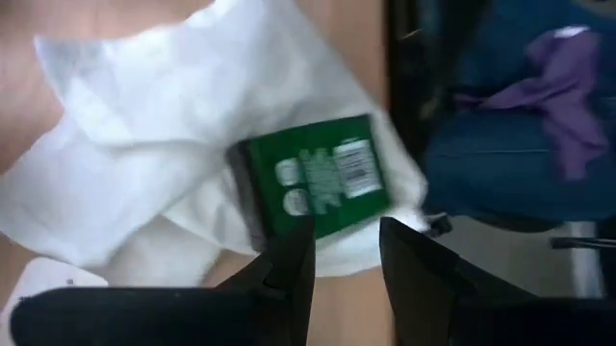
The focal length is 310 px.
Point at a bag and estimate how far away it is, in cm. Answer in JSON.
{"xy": [135, 163], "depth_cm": 13.8}
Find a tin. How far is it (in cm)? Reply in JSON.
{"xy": [312, 184], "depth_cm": 15.9}
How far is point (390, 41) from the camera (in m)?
0.24
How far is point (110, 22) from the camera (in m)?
0.17
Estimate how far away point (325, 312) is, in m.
0.21
